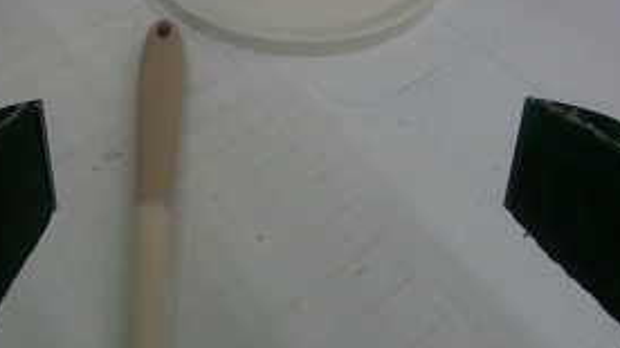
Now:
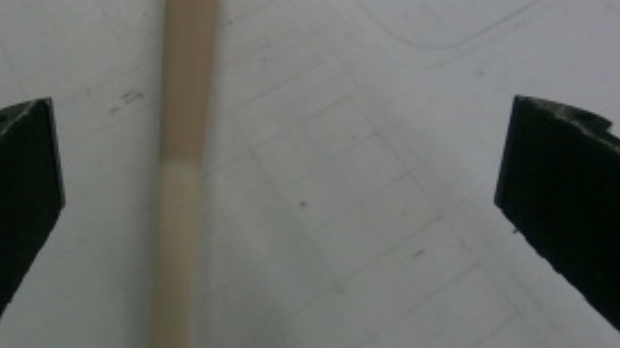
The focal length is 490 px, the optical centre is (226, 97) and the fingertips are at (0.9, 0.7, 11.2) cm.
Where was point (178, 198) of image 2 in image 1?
[152, 237]
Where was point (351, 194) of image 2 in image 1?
[300, 227]
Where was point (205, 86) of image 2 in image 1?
[173, 143]
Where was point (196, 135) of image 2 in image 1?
[166, 182]
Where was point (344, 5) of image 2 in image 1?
[289, 74]
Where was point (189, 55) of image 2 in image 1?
[160, 118]
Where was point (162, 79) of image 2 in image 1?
[137, 139]
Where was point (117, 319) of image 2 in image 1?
[99, 346]
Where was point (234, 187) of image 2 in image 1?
[201, 227]
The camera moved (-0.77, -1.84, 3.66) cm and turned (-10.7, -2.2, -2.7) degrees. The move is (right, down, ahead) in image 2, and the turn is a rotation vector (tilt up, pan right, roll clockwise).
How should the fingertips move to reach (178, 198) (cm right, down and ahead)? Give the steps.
Match in image 1: (152, 237)
Lens distortion: small
Without the rotation = (152, 237) rotated by (10.7, 2.2, 2.7) degrees = (169, 139)
Shift in y = 139 - 198 = -59 px
Pixels from centre = 139 - 97 = 42 px
Depth = (focal length * move down - pixels from centre * move ahead) / shift = (490 * (-1.84) - 42 * 3.66) / (-59) = (-901.6 - 153.72) / (-59) = -1055.32 / (-59) = 17.9 cm
Right of the camera = (x - centre x) * depth / focal length = (178 - 226) * 17.9 / 490 = -1.8 cm
Down from the camera = (y - centre y) * depth / focal length = (198 - 97) * 17.9 / 490 = 3.7 cm
From the fingertips = (right, down, depth) - fingertips = (-1.8, 3.7, 17.9) - (0.9, 0.7, 11.2) = (-2.7, 3.0, 6.7) cm
Between the fingers? no
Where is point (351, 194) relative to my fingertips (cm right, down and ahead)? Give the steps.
Match in image 1: (300, 227)
Lens distortion: small
Without the rotation = (300, 227) rotated by (10.7, 2.2, 2.7) degrees = (313, 137)
Shift in y = 137 - 194 = -57 px
Pixels from centre = 137 - 97 = 40 px
Depth = (focal length * move down - pixels from centre * move ahead) / shift = (490 * (-1.84) - 40 * 3.66) / (-57) = (-901.6 - 146.4) / (-57) = -1048 / (-57) = 18.4 cm
Right of the camera = (x - centre x) * depth / focal length = (351 - 226) * 18.4 / 490 = 4.7 cm
Down from the camera = (y - centre y) * depth / focal length = (194 - 97) * 18.4 / 490 = 3.6 cm
From the fingertips = (right, down, depth) - fingertips = (4.7, 3.6, 18.4) - (0.9, 0.7, 11.2) = (3.8, 2.9, 7.2) cm
Between the fingers? no
